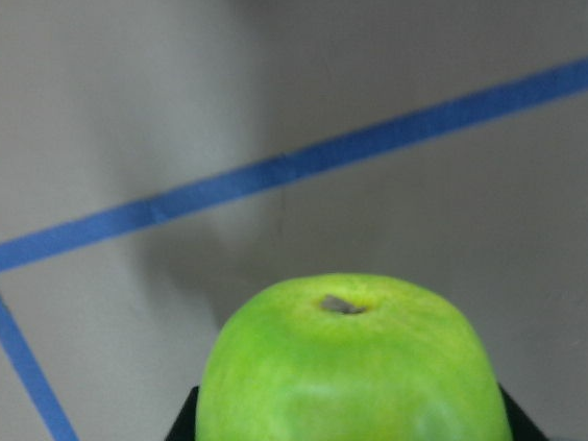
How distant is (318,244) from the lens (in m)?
0.175

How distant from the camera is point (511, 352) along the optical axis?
0.188 m

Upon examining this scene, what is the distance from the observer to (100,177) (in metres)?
0.168

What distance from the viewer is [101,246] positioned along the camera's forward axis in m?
0.176

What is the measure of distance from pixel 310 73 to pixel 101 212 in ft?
0.285

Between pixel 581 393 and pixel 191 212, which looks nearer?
pixel 191 212

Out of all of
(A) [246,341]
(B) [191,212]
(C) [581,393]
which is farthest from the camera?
(C) [581,393]

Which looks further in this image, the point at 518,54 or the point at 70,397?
the point at 70,397

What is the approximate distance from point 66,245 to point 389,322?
117 mm

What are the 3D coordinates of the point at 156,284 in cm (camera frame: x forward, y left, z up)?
(18.0, 5.1, -2.4)

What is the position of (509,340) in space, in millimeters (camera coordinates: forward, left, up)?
(187, -84, -47)

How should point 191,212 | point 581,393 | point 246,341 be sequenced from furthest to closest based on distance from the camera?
point 581,393 → point 191,212 → point 246,341

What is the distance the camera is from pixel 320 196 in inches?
6.70

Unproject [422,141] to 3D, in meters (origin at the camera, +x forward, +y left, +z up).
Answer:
(0.164, -0.044, 0.027)

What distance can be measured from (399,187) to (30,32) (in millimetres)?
130

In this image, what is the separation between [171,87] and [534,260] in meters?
0.143

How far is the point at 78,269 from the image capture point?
0.179m

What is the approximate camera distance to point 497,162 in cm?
16.6

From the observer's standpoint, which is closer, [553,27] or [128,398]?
[553,27]

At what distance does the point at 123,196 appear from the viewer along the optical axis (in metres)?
0.170

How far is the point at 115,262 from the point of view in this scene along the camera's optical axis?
0.583ft

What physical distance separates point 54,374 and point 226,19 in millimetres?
149

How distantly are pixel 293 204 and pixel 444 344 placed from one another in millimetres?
68
